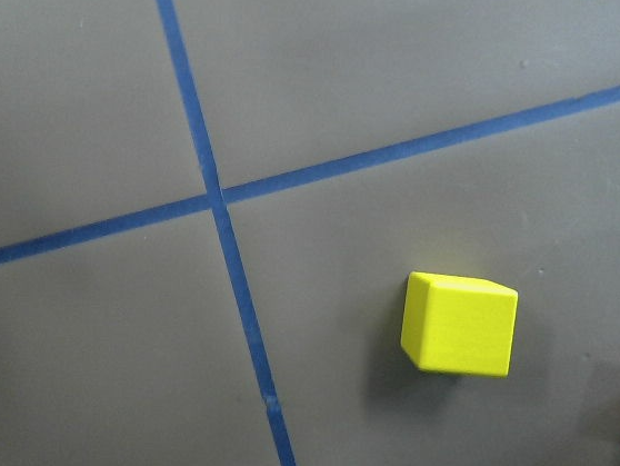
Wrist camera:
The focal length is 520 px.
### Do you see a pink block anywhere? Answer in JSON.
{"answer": false}

